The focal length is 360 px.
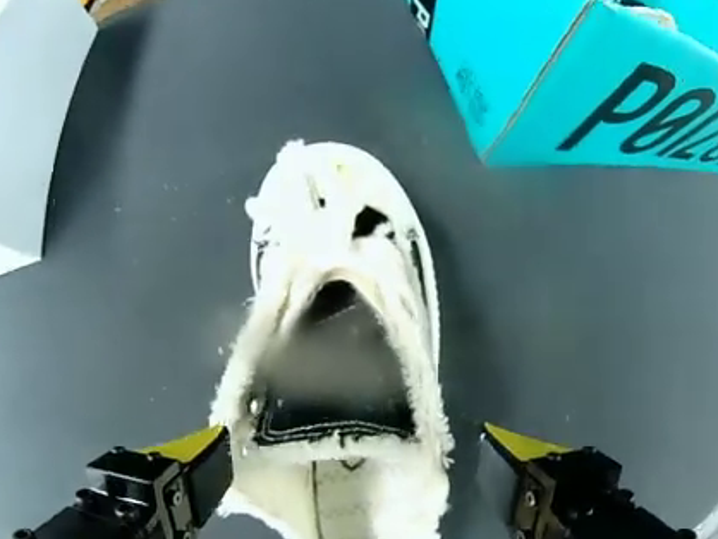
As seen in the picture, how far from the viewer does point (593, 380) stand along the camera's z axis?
8.27 inches

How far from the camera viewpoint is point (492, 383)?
0.685ft

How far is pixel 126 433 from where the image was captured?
19.3 cm

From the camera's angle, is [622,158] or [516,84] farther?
[622,158]

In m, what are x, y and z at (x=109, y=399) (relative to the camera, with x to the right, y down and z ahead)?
(-0.175, 0.086, 0.197)

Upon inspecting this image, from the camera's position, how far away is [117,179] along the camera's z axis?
0.231 metres

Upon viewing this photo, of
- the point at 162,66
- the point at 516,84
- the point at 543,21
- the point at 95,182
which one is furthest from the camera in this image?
the point at 162,66

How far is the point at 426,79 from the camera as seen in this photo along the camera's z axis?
256 mm

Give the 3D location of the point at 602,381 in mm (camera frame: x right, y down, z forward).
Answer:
(176, 77, 210)

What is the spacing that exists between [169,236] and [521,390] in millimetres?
255

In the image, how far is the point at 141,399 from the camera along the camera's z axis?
0.199 meters

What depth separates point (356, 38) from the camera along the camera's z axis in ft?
0.866

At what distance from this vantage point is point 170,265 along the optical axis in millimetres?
218

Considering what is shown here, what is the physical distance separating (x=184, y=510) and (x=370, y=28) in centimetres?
34.2

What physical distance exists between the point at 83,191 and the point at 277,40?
0.670 ft

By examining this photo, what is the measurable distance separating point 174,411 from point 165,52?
1.013 feet

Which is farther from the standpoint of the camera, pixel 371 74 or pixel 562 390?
pixel 371 74
